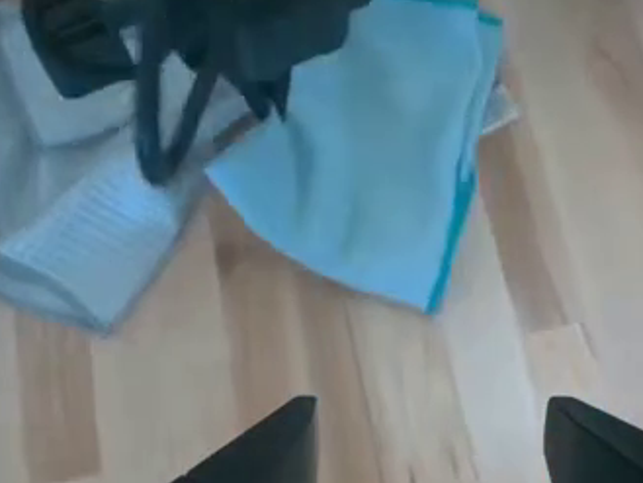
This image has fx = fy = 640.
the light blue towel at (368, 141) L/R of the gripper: Left.
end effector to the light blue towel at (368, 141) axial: 31.6 centimetres.
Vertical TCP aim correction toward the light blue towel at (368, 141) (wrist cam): Up.
